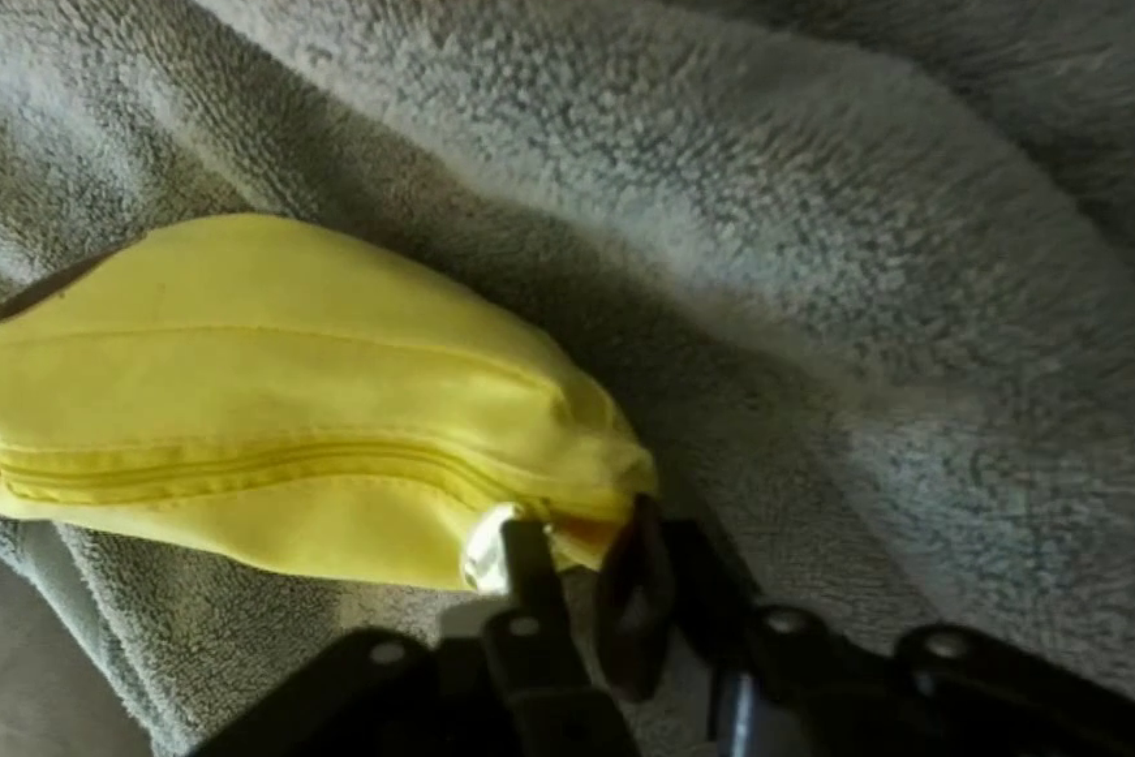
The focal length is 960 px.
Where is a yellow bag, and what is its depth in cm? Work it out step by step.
Location: (265, 403)
Endpoints: (255, 564), (322, 229)
Size in the image = sqrt((322 - 255)^2 + (564 - 229)^2) = 342 px
True size: about 7.4 cm
Distance from the camera = focal length * true size / size in the image = 960 * 7.4 / 342 = 20.8 cm
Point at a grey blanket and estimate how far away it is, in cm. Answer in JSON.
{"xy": [862, 214], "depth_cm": 14.5}
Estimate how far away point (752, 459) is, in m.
0.21
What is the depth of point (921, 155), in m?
0.14
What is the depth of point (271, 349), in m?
0.19
